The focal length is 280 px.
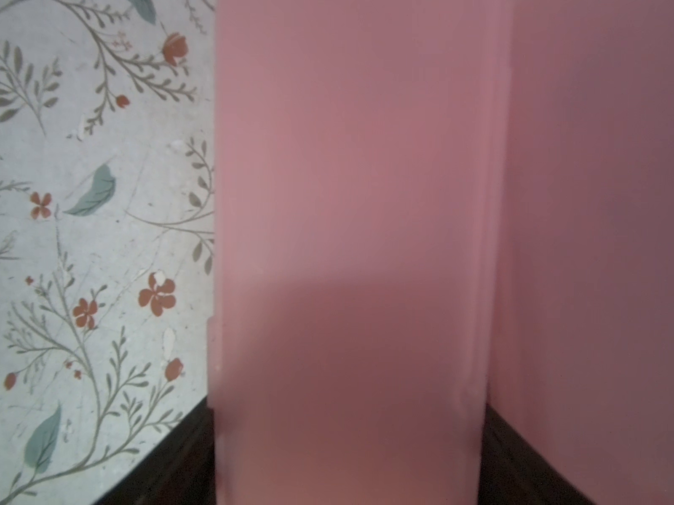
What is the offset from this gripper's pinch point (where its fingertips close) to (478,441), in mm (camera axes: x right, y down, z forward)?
(41, 4, -11)

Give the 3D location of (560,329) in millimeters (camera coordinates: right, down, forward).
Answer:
(74, 24, 93)

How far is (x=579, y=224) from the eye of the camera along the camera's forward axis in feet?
0.30

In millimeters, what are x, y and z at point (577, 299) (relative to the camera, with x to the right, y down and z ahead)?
(79, 14, 91)

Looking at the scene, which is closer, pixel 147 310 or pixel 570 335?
pixel 570 335

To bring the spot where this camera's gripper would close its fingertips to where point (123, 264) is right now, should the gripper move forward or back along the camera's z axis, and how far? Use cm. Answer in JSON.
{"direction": "forward", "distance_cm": 2.4}

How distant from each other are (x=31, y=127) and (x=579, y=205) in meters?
0.22

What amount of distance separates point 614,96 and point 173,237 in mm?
162

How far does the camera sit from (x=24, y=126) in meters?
0.13

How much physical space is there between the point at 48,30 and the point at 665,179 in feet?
0.80

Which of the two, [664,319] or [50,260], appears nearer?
[664,319]

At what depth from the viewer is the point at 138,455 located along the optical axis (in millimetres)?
121

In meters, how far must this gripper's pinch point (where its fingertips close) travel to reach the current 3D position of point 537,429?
0.07

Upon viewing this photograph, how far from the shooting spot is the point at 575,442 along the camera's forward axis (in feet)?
0.30

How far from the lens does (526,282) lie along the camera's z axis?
94 mm

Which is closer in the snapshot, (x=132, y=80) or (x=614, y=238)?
(x=614, y=238)

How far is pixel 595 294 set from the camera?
90mm

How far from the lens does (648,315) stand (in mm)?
88

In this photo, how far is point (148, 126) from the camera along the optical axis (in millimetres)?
117

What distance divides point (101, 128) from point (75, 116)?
15 millimetres

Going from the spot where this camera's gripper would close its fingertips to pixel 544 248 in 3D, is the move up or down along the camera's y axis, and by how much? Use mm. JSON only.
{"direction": "up", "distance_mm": 50}

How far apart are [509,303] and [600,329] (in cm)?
2.8

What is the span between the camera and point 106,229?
0.398 ft

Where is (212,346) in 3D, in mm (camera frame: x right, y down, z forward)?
(-49, 35, 114)

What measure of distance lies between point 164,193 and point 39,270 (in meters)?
0.07
